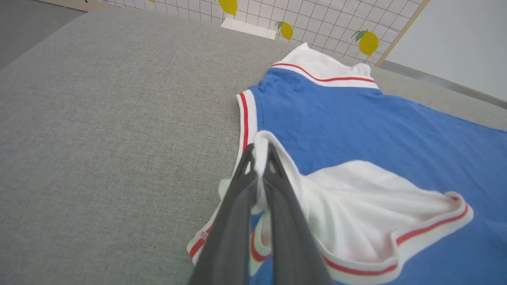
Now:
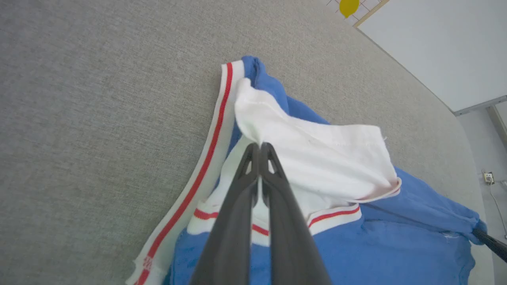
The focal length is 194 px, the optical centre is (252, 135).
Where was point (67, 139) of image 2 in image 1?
[152, 226]
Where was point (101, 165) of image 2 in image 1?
[177, 245]
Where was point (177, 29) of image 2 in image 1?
[222, 119]
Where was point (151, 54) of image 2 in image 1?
[206, 144]
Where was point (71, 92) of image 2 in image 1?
[153, 186]
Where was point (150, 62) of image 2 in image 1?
[205, 151]
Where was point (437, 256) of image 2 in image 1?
out of view
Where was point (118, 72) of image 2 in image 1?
[184, 164]
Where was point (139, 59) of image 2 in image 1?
[198, 150]
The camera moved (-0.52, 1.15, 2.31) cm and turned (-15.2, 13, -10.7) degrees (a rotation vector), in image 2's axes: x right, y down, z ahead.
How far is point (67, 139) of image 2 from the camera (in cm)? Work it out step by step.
Same point in image 1: (152, 226)
Lens distortion: too large to triangulate
Depth by eye: about 11.9 cm
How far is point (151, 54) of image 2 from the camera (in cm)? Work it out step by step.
Same point in image 1: (206, 144)
Lens distortion: small
Without the rotation = (206, 144) rotated by (15.2, -13, 10.7) degrees = (158, 76)
Disparity in y = 76 - 54 = 22 px
Pixels from centre = 76 - 135 = -59 px
Depth = (focal length * move down - pixels from centre * move ahead) / disparity = (194 * 1.15 - (-59) * 2.31) / 22 = (223.1 - (-136.29)) / 22 = 359.39 / 22 = 16.3 cm
